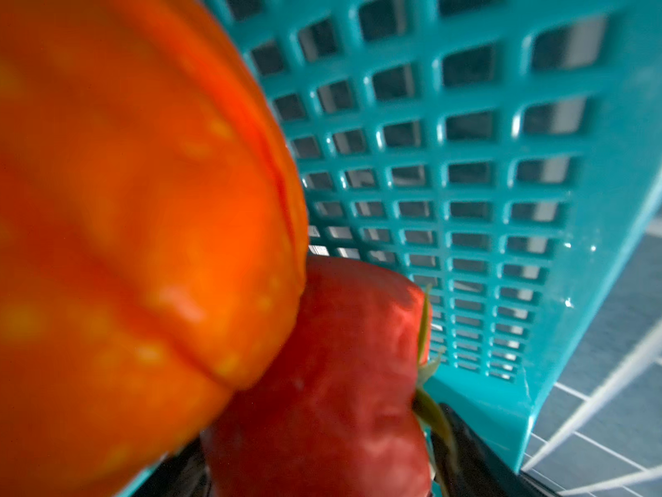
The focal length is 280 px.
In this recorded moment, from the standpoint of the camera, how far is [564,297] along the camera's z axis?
0.079 meters

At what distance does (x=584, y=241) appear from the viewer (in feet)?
0.212

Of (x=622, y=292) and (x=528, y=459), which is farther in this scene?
(x=528, y=459)

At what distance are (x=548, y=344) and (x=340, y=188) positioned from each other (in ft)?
0.288

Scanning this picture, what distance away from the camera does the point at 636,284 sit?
0.093 meters

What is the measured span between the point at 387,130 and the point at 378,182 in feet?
0.041

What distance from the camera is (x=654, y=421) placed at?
0.136m

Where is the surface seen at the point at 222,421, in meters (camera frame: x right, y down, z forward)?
(-0.024, 0.036, 0.061)

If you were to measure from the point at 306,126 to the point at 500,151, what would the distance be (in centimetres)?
4.4

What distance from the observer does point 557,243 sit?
2.69 inches

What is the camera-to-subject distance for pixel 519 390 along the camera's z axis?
0.131 meters

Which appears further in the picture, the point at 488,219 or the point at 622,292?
the point at 622,292

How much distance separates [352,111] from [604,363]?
15.7 centimetres

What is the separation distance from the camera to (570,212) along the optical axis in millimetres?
62

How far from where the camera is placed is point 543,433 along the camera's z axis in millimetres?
230

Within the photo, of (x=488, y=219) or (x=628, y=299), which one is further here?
(x=628, y=299)

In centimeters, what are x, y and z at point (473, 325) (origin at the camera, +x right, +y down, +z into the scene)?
(5.5, 2.8, 10.8)
